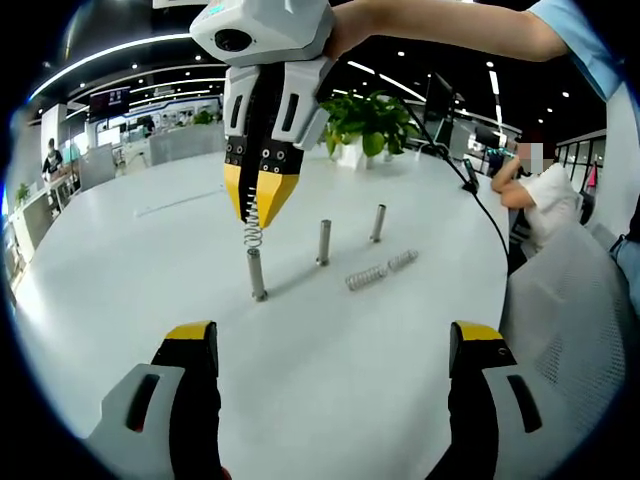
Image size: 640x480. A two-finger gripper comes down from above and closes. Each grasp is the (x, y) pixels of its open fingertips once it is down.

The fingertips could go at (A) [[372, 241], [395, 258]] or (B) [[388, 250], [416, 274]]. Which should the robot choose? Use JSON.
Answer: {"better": "B", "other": "misses"}

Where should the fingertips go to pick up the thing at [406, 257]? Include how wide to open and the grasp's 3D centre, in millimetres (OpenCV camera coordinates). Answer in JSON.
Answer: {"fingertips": [[395, 254], [411, 267]], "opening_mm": 33, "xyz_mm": [102, 38, 277]}

